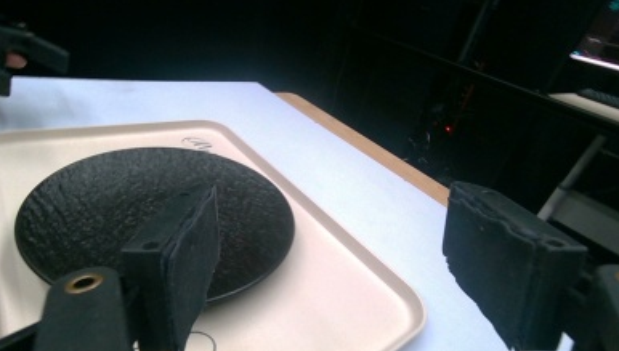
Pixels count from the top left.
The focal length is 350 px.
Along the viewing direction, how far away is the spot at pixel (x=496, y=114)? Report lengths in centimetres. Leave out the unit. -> 166.5
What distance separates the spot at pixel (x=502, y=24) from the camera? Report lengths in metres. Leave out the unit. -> 1.759
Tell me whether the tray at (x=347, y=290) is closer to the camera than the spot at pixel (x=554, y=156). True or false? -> true
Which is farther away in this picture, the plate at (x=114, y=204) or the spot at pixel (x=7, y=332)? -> plate at (x=114, y=204)
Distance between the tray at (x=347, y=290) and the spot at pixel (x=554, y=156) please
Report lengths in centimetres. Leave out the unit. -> 157.8
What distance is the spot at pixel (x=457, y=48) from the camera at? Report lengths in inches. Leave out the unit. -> 75.2
